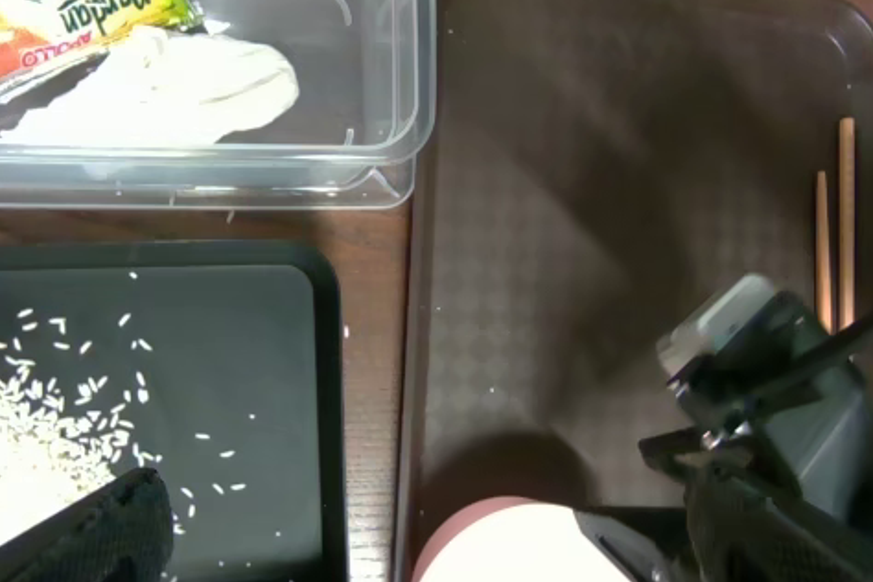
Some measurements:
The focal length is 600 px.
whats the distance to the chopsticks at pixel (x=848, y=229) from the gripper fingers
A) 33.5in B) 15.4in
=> B
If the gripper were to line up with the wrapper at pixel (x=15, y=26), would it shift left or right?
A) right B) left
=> B
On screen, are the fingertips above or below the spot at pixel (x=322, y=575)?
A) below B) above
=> B
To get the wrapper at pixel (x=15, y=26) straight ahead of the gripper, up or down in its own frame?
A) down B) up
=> B
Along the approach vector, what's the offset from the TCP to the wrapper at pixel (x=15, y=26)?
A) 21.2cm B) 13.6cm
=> A
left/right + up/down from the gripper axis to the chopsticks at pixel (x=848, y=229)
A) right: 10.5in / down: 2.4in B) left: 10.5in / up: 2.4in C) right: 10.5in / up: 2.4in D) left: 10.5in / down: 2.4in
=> A
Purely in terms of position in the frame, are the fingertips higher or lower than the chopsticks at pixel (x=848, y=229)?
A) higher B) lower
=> B
